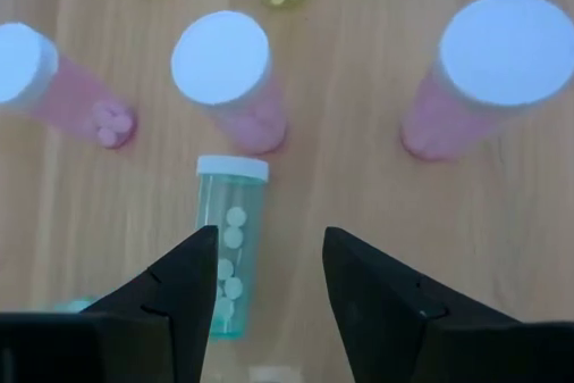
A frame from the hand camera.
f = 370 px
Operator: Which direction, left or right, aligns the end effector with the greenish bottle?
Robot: left
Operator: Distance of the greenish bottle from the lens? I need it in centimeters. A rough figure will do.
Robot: 13 centimeters
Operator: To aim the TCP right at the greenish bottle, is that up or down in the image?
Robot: down
